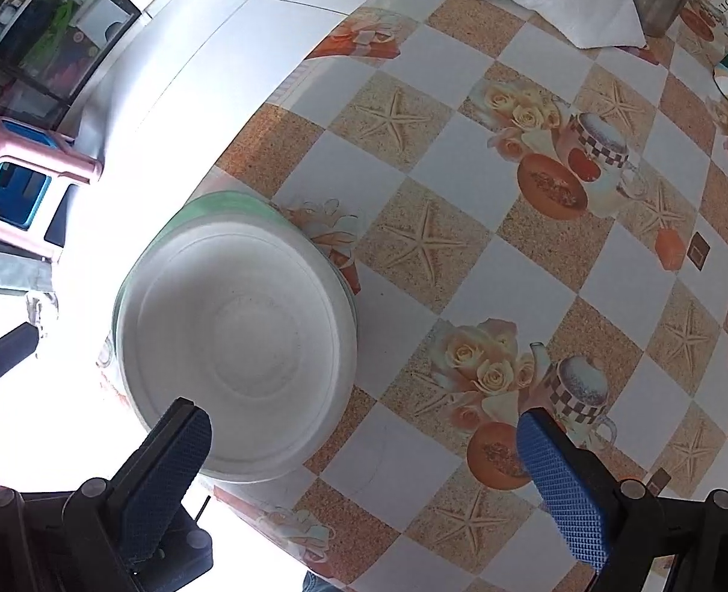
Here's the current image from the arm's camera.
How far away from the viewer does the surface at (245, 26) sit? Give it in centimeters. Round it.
I'd estimate 104 cm.
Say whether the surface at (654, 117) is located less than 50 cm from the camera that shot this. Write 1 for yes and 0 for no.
1
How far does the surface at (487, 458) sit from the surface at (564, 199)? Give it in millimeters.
It comes to 223 mm.
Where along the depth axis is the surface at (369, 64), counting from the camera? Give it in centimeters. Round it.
The camera is 30 cm from the surface at (369, 64).
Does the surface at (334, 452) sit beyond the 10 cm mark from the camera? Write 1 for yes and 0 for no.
1
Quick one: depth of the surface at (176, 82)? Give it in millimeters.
Depth: 1038 mm.
